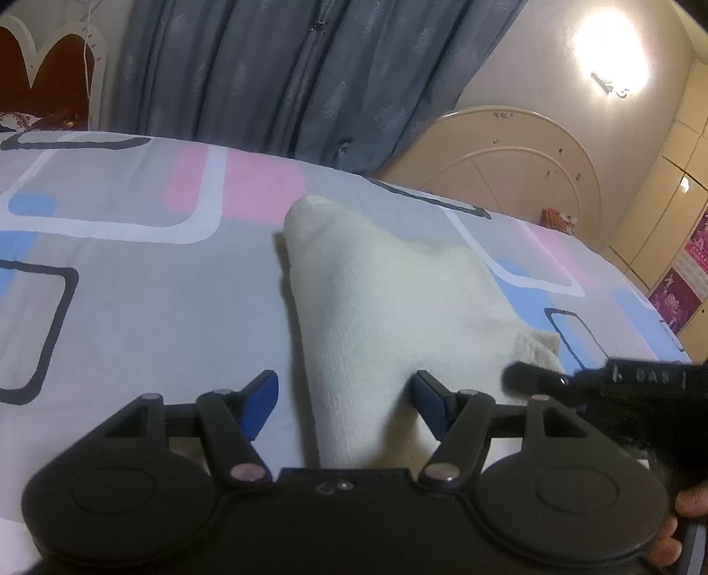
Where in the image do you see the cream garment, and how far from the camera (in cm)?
(390, 319), 17cm
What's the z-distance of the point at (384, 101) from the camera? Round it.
Its depth is about 106cm.
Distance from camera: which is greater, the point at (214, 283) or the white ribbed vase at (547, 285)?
I don't see the white ribbed vase anywhere in the frame.
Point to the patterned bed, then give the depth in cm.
(133, 310), 16cm
